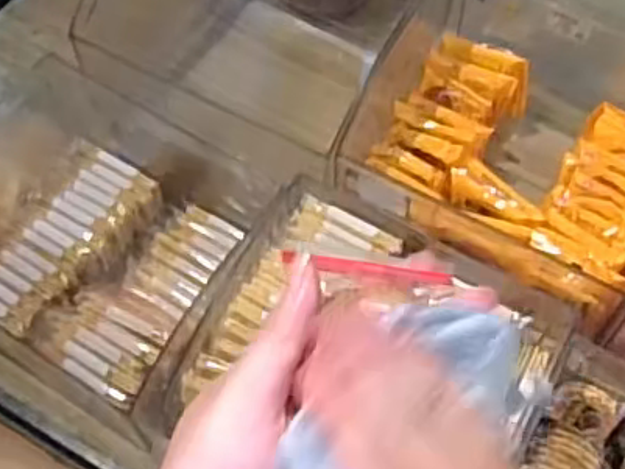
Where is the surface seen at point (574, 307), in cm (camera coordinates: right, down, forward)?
(24.6, 6.8, 82.8)

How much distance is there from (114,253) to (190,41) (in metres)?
0.272

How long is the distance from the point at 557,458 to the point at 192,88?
552 millimetres

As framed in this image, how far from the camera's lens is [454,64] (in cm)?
95.1

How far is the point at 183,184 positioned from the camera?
1070mm

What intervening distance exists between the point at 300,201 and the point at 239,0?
0.367 meters

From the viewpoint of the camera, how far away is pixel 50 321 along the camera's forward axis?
0.903m

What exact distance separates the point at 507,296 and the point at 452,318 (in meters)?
0.527

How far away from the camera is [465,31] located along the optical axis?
1.018 meters

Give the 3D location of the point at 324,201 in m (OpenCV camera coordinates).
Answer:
(0.013, -0.033, 0.879)

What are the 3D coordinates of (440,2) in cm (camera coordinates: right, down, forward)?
(14.0, -25.3, 95.8)

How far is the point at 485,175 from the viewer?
894 mm

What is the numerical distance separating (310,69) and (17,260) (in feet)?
1.252

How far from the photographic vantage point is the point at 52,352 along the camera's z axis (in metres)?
0.887

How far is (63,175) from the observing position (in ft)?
3.393

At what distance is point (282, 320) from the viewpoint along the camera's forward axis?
0.337 m

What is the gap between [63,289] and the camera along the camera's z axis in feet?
3.180
